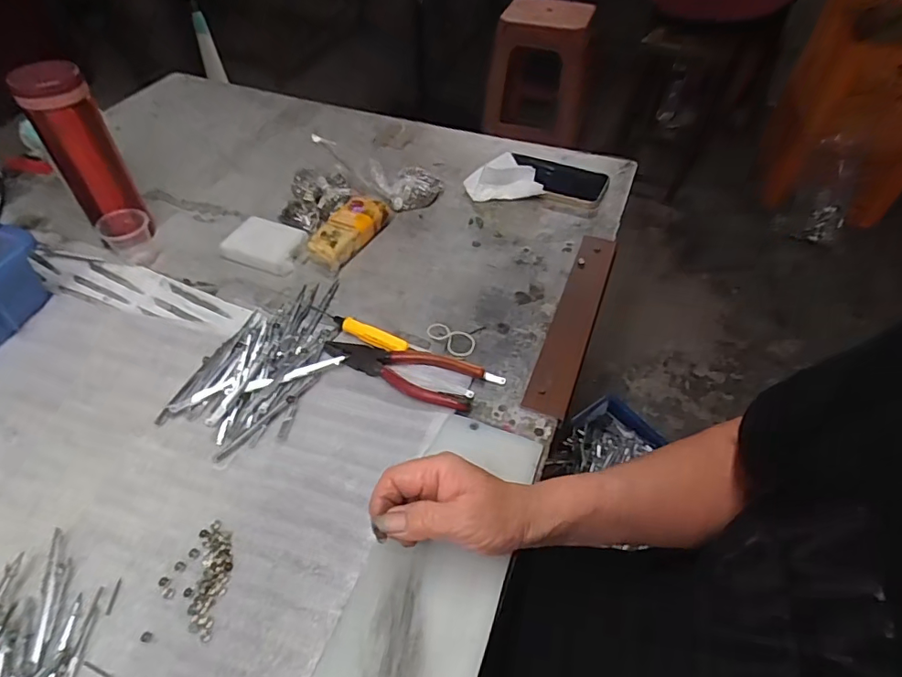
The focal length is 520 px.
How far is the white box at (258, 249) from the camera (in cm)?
60.7
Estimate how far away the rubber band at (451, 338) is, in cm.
51.6
